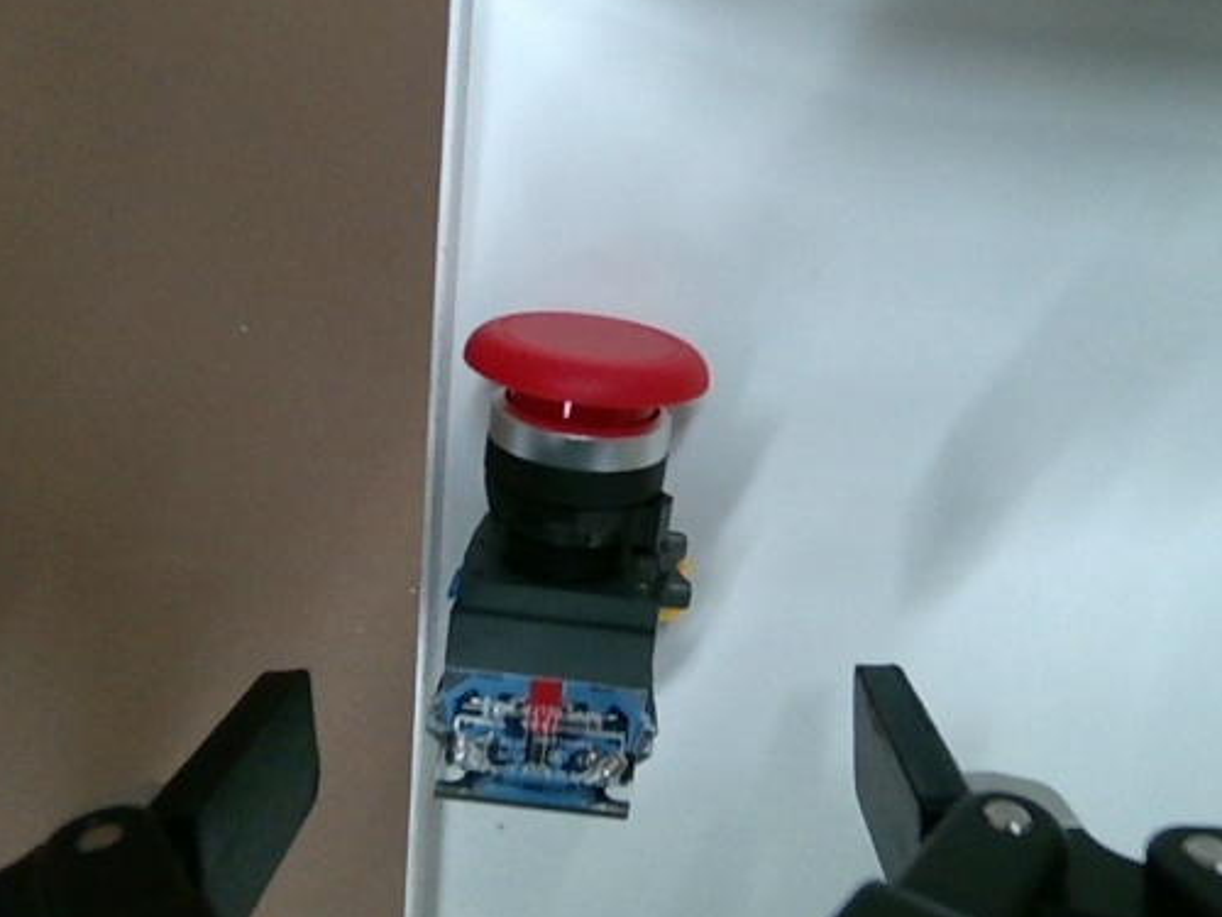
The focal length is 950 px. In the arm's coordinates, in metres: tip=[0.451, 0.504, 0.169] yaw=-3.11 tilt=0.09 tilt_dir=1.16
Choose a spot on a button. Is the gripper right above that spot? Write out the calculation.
Button: at (570, 536)
Spot straight below the gripper: (612, 516)
Offset right in the picture ≈ -0.011 m
Offset up in the picture ≈ -0.005 m
Picture right, in the arm's axes = (cos(yaw), sin(yaw)) = (cos(-3.11), sin(-3.11)) = (-1.000, -0.032)
Picture up, in the arm's axes = (-sin(yaw), cos(yaw)) = (0.032, -1.000)
Move = offset right × picture right + offset up × picture up = -0.011 × (-1.000, -0.032) + (-0.005) × (0.032, -1.000) = (0.011, 0.005) m
Target = tip + move = (0.451, 0.504) + (0.011, 0.005) = (0.462, 0.509) m
Length of the move = √(0.011² + 0.005²) = 0.012 m
Lined up (within 0.02 m)? 0.012 < 0.02, so yes
